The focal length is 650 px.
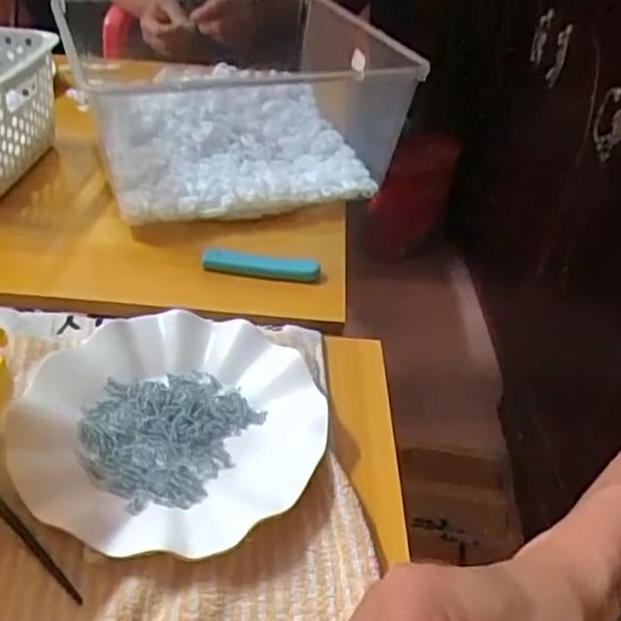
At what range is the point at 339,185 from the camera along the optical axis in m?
0.650

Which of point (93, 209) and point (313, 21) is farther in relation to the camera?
point (313, 21)

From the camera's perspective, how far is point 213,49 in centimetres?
105.5

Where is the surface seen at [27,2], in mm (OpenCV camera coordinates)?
(-834, -910, 1908)

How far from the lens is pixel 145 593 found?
1.047 ft

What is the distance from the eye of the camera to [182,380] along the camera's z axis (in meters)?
0.432

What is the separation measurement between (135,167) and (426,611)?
0.504 metres

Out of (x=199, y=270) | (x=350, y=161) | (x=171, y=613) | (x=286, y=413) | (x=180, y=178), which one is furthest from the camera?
(x=350, y=161)

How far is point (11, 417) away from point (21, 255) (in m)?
0.239

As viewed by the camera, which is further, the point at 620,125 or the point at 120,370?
the point at 620,125

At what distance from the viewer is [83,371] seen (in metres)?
0.422

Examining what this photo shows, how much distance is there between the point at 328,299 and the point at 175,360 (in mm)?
185

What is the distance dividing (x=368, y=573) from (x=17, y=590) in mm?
178

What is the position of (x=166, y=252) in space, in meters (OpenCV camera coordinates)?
(-0.127, -0.050, 0.569)

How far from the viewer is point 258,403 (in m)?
0.419

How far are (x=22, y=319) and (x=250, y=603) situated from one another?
281mm

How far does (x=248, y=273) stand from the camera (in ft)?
1.828

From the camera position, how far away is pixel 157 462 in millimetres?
378

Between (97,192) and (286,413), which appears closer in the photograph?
(286,413)

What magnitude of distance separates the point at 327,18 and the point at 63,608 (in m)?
0.628

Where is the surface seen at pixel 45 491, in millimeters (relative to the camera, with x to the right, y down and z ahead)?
(-143, 97, 344)

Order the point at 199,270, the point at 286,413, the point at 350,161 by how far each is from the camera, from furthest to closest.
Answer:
the point at 350,161 > the point at 199,270 > the point at 286,413

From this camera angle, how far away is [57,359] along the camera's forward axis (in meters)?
0.416
